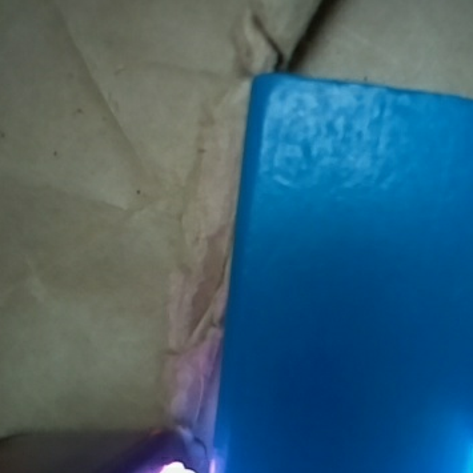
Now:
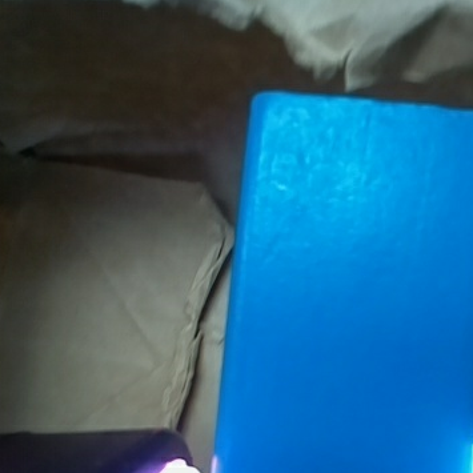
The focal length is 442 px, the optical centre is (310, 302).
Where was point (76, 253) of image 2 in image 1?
out of view
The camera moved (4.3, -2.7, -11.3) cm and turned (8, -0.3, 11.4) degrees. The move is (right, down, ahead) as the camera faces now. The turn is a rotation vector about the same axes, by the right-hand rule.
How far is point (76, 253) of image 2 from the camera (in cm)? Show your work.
In image 1: out of view, so can't triangulate
Depth by eye ≈ 17.8 cm
